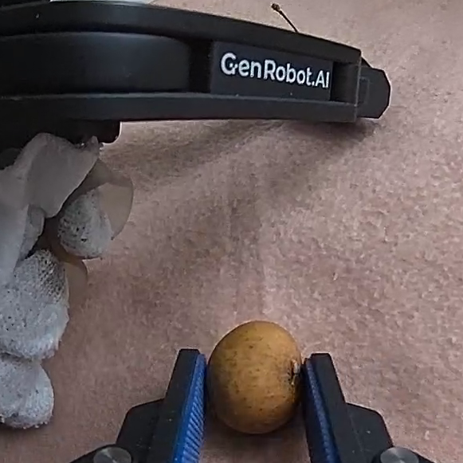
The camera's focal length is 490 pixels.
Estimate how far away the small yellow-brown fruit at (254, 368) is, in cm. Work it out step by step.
Actual size ≈ 2.9 cm
Edges: (248, 435), (259, 320)
Size in the image = √((259 - 248)² + (435 - 320)²) = 116 px
Distance = focal length × actual size / size in the image = 490 × 2.9 / 116 = 12.2 cm
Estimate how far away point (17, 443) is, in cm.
13.0
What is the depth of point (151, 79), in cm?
7.6
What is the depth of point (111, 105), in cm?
7.3
